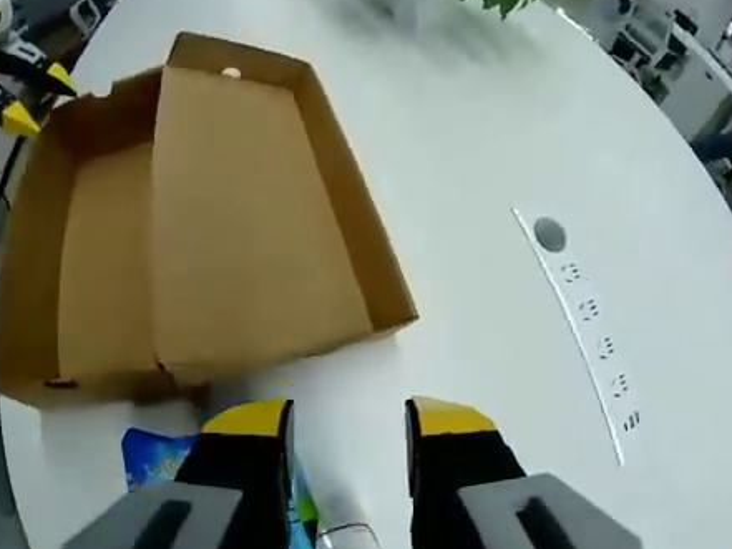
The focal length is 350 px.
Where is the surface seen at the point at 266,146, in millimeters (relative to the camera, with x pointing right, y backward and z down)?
(-88, -285, -112)

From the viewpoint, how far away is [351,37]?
0.447 meters

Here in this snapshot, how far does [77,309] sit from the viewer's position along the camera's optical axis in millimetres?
237

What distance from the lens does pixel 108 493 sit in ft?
0.594

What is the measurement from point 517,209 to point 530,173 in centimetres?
6.4

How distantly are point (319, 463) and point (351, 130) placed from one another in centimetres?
32.0

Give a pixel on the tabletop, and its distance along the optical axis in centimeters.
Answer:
(513, 171), 35.4 centimeters

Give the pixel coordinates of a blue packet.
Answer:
[148,461]

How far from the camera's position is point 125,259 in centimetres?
26.5

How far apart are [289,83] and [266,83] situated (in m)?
0.027

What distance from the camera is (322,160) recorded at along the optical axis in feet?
1.003

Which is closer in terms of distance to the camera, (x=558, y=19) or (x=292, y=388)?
(x=292, y=388)

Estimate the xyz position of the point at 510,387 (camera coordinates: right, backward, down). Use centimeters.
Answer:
(11.7, -25.6, 9.3)

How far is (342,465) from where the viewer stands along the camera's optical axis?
22.2 cm

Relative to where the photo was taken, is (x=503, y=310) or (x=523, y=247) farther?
(x=523, y=247)

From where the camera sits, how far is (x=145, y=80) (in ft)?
0.848

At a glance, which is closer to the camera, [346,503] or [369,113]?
[346,503]

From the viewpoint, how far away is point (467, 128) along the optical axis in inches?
14.80

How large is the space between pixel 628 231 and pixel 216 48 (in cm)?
51.0
